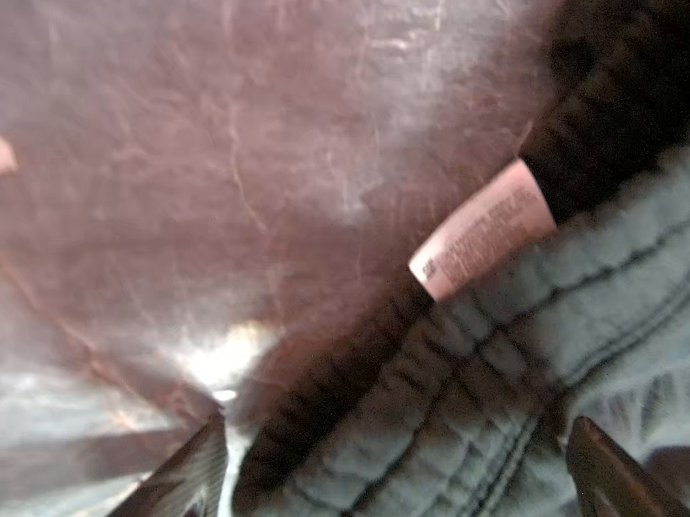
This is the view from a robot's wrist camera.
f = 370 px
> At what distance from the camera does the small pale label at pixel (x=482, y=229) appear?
Somewhere near 88 mm.
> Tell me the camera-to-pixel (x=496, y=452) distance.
About 94 mm.
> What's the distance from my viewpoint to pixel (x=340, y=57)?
It's about 76 mm away.
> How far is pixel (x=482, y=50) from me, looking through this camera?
Depth: 81 mm.
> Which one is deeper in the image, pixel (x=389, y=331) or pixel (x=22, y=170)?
Pixel (x=389, y=331) is further away.
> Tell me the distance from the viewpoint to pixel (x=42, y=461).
The depth is 96 mm.
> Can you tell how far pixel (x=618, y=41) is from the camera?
The camera is 77 mm from pixel (x=618, y=41).
